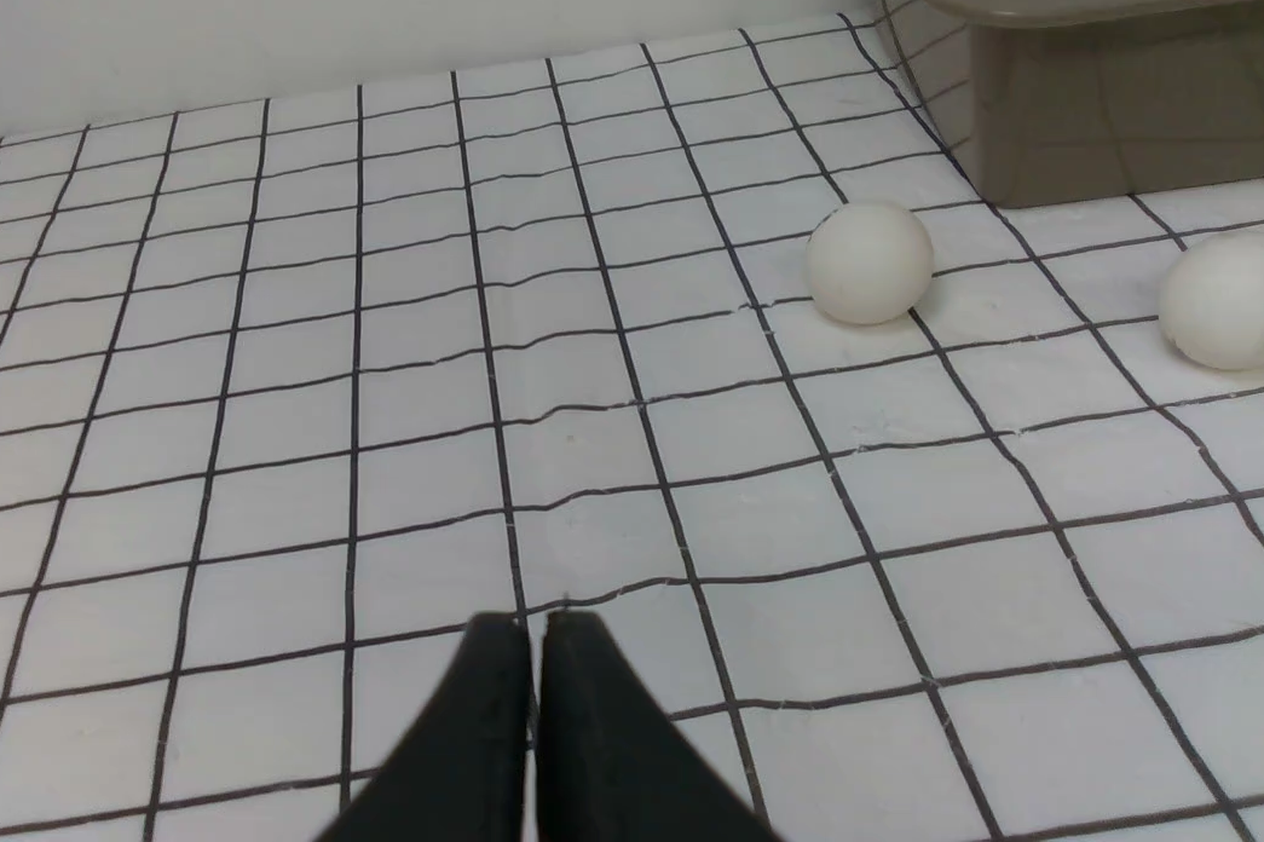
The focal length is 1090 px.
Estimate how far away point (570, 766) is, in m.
0.090
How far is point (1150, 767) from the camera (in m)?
0.242
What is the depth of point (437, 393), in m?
0.368
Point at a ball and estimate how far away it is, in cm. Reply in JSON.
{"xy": [869, 247], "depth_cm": 34.4}
